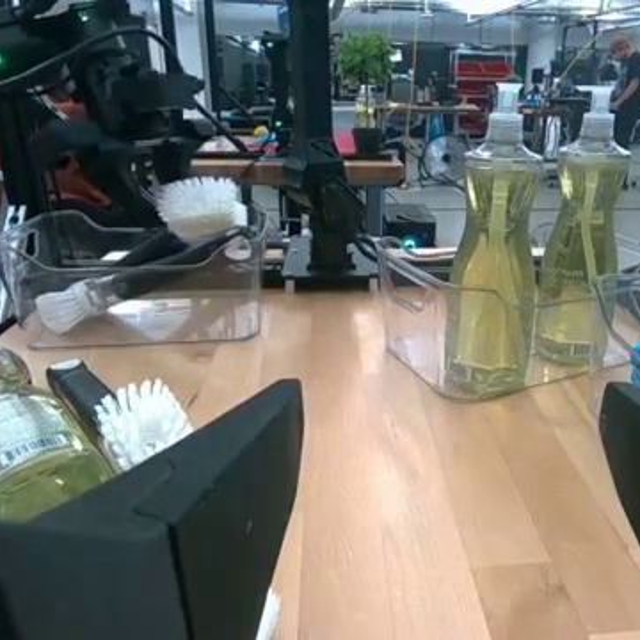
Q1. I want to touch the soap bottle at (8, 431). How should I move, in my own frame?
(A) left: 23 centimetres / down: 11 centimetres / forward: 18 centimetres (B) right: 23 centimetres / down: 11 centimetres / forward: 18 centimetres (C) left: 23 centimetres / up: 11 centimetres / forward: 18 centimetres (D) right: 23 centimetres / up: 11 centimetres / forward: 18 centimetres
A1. A

